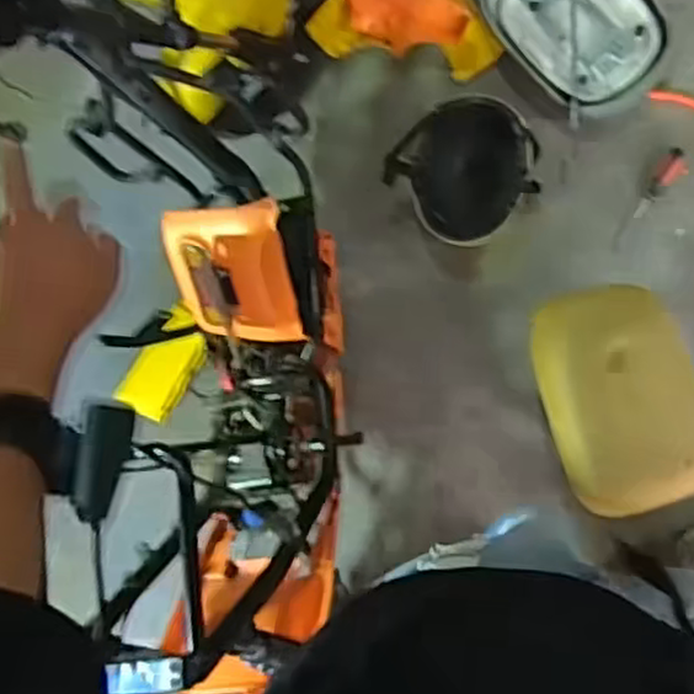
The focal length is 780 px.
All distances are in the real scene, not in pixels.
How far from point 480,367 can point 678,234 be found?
0.434 metres

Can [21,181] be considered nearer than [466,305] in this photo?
Yes

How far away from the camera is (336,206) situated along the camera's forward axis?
5.188ft

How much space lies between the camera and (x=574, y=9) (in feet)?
4.491

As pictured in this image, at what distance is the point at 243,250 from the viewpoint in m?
1.155

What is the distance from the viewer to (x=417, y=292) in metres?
1.394

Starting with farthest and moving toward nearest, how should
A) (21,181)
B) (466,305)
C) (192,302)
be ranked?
(466,305) > (192,302) > (21,181)

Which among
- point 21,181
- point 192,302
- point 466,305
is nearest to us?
point 21,181

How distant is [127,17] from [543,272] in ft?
2.397

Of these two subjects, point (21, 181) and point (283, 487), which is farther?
point (283, 487)

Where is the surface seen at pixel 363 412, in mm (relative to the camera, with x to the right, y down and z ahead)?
(46, 116, 1423)

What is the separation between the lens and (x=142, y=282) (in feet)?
4.803

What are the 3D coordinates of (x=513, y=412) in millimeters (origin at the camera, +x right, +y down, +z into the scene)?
(308, 118, 1375)

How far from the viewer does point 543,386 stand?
1151mm

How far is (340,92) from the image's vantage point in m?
1.537

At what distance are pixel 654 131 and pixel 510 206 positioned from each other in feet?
1.113

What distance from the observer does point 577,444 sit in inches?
42.70

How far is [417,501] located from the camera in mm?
1411

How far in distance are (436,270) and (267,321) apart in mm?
344

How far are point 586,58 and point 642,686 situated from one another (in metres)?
1.141

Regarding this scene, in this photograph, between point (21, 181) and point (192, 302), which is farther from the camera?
point (192, 302)

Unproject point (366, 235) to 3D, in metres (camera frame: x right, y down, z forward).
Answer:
(0.055, -0.222, 1.581)

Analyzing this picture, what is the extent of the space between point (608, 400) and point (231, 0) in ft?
2.697
